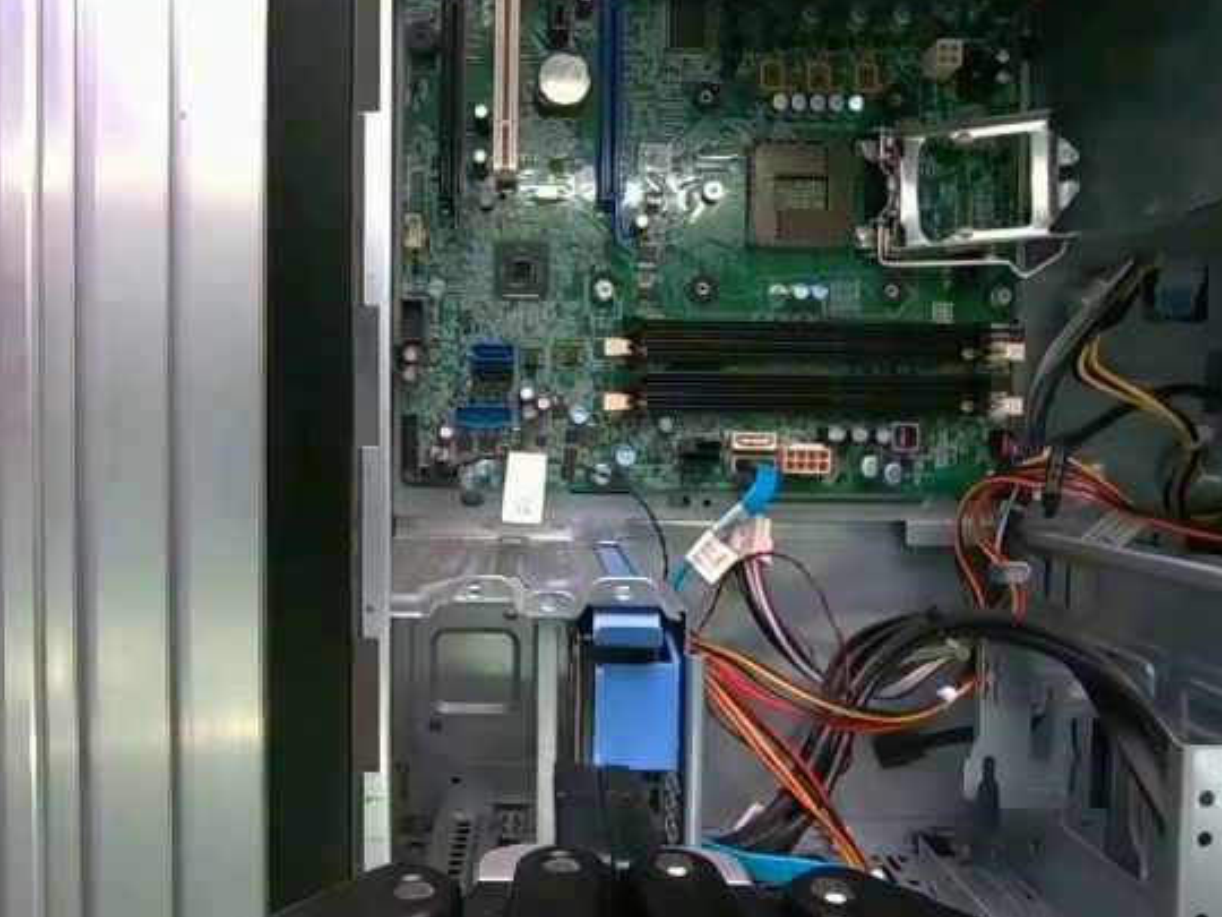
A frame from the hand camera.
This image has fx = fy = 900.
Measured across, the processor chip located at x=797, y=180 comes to 3.9 centimeters.
